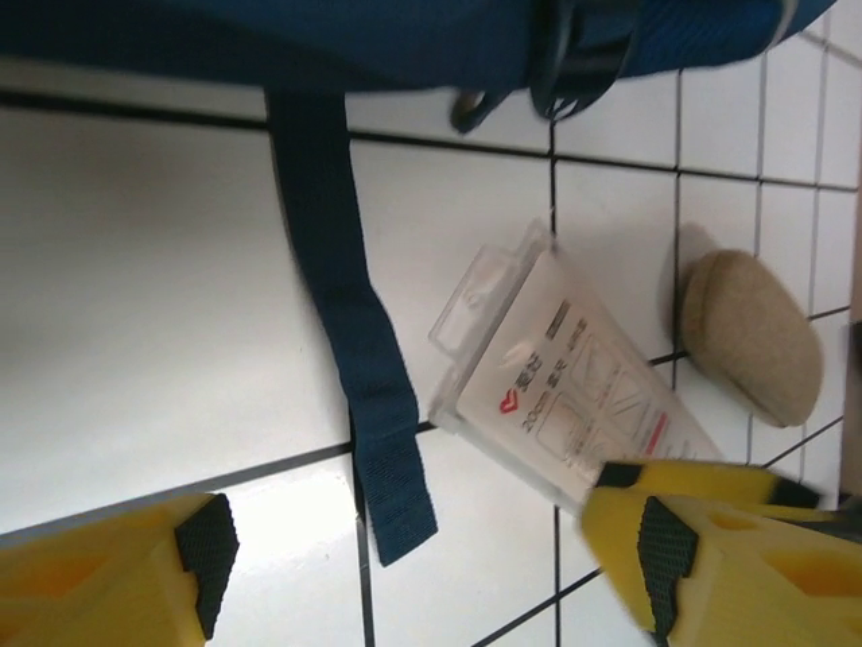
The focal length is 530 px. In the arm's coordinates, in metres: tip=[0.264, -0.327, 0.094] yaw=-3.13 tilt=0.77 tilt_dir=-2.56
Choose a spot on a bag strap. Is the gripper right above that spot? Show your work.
Bag strap: at (306, 124)
Spot straight below the gripper: (263, 427)
Offset right in the image ~ 0.014 m
Offset up in the image ~ 0.089 m
Image right, in the arm's axes = (cos(yaw), sin(yaw)) = (cos(-3.13), sin(-3.13)) = (-1.000, -0.012)
Image up, in the arm's axes = (-sin(yaw), cos(yaw)) = (0.012, -1.000)
Move = offset right * image right + offset up * image up = 0.014 * (-1.000, -0.012) + 0.089 * (0.012, -1.000) = (-0.013, -0.089) m
New position = tip + move = (0.264, -0.327) + (-0.013, -0.089) = (0.251, -0.416) m
Distance to move = sqrt((-0.013)**2 + (-0.089)**2) = 0.090 m
Lined up (within 0.02 m)? 0.090 >= 0.02, so no
